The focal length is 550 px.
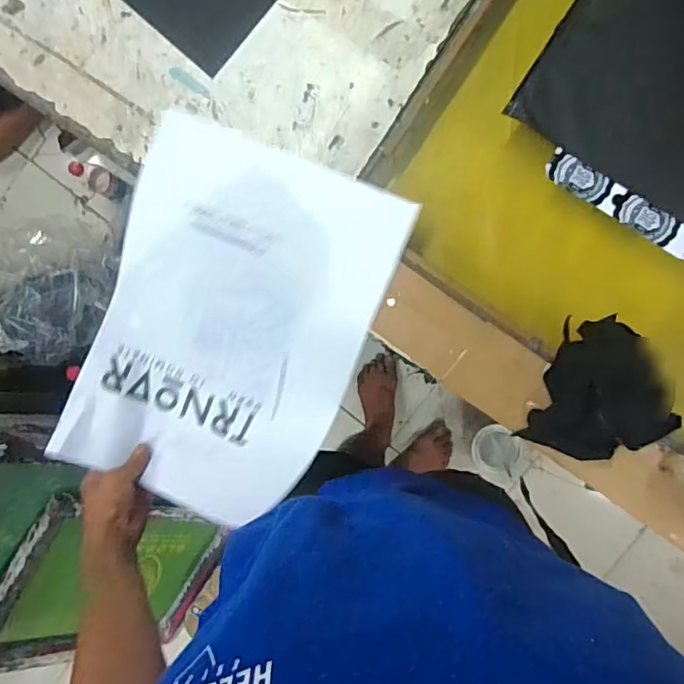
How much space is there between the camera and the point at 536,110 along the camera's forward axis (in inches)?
22.01

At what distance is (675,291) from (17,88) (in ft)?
2.466

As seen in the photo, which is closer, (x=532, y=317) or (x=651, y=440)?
(x=651, y=440)

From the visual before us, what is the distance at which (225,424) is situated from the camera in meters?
0.652

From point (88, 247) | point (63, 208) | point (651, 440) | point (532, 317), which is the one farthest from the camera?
point (63, 208)

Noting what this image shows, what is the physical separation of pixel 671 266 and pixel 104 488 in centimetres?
65.4

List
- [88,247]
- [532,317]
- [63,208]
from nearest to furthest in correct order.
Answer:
[532,317] → [88,247] → [63,208]

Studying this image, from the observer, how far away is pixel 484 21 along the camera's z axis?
0.580 meters

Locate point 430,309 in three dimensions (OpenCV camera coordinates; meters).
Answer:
(0.093, -0.034, 0.576)

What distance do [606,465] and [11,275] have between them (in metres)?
1.347

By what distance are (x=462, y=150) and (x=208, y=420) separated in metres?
0.426

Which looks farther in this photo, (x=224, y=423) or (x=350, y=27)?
(x=224, y=423)

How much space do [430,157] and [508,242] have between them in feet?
0.418

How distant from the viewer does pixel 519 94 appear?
558 millimetres

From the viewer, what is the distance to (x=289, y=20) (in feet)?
1.914

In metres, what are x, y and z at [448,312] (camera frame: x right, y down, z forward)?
(0.111, -0.031, 0.574)

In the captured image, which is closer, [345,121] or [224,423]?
[345,121]

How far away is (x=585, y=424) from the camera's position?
52.9cm

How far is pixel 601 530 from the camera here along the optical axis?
1286mm

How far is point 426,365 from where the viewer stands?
58.5 centimetres

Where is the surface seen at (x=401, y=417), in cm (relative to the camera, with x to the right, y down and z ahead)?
(14.8, 18.7, 135.3)

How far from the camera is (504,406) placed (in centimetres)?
57.0

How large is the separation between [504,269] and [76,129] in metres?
0.504
